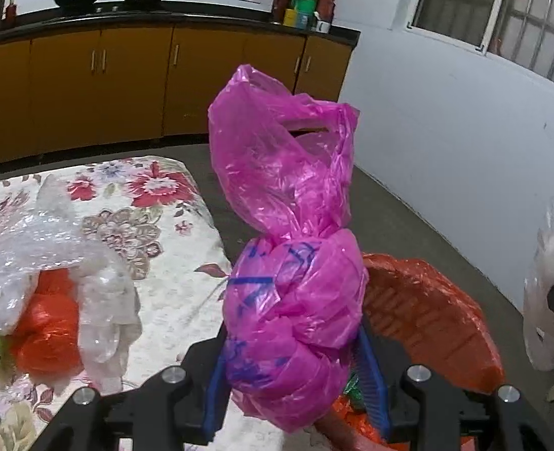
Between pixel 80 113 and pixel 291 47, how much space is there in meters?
1.248

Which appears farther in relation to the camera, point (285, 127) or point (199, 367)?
point (285, 127)

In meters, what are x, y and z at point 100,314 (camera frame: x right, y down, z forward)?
(-0.147, 0.071, 0.219)

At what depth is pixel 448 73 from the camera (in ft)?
4.246

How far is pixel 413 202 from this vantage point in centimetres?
164.2

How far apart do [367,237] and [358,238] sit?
55mm

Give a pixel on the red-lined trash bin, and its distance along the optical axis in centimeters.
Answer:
(431,310), 39.5 centimeters

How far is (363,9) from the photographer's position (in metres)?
1.663

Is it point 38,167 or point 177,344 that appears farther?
point 38,167

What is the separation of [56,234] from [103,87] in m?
1.471

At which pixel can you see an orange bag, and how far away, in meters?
(48, 335), 0.186 meters

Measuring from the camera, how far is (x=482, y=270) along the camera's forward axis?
1.294 m

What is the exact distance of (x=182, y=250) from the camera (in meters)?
0.350

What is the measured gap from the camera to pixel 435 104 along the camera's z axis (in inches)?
55.33

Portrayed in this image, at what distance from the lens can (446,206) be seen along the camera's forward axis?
4.771ft

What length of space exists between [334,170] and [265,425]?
0.655ft

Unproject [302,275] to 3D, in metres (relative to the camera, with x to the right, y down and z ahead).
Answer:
(0.008, 0.016, 0.096)

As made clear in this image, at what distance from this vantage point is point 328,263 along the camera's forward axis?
9.9 cm

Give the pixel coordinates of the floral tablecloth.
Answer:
(147,213)

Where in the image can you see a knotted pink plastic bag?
(294, 264)

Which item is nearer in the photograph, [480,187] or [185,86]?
[480,187]
